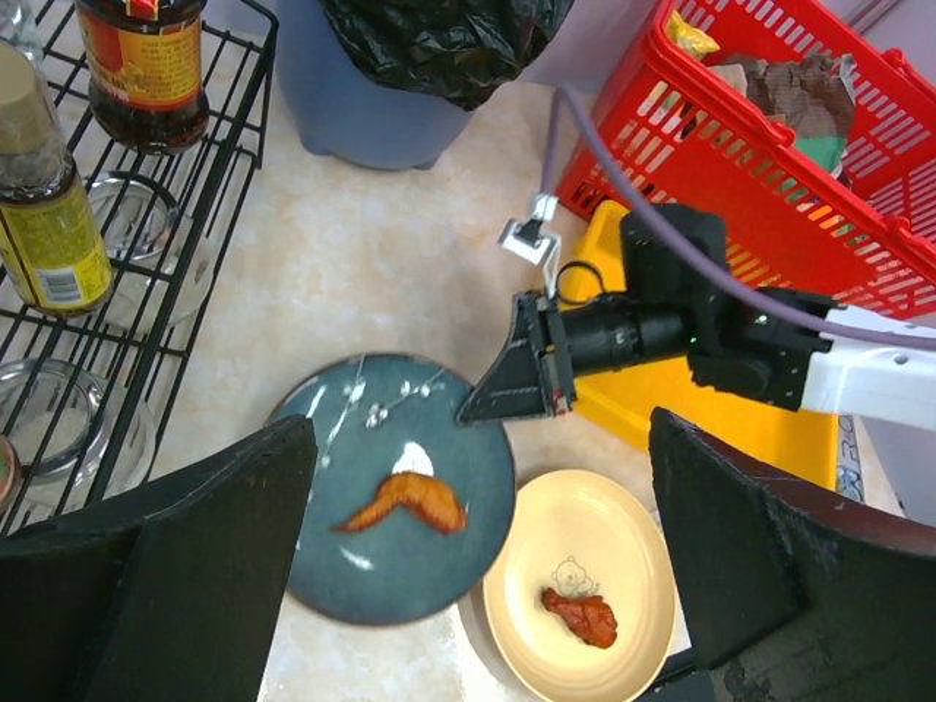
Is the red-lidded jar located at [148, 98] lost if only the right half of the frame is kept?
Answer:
yes
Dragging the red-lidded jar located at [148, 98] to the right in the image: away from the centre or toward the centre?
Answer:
toward the centre
